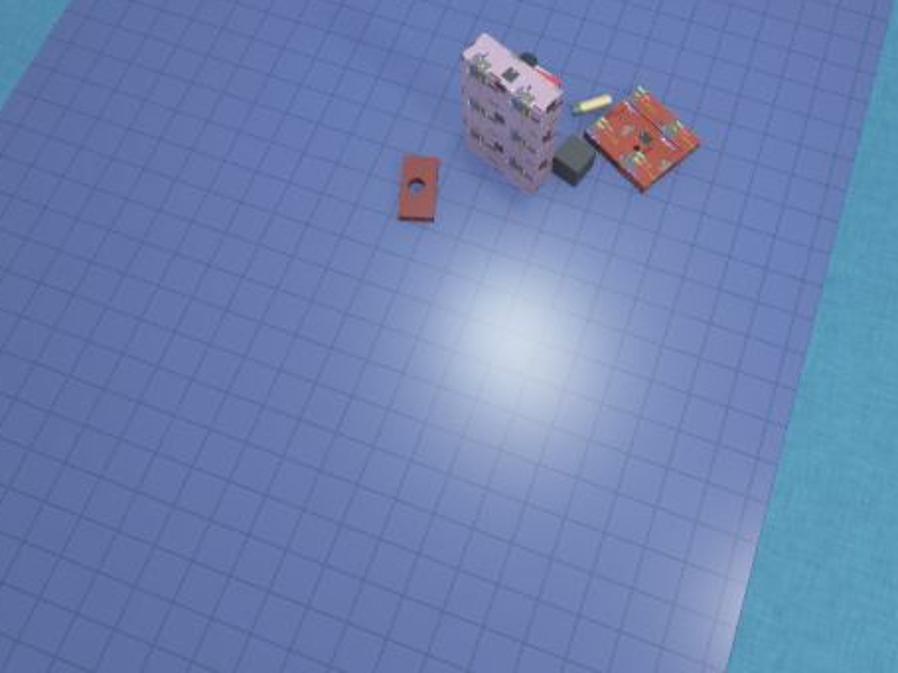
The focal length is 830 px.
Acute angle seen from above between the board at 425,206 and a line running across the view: 86°
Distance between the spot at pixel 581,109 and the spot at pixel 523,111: 8 inches
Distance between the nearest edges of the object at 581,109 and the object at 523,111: 3 inches
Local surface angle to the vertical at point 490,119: 0°
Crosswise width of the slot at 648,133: 1 inch
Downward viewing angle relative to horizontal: 72°
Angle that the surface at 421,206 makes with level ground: 2°
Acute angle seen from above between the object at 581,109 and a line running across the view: 18°
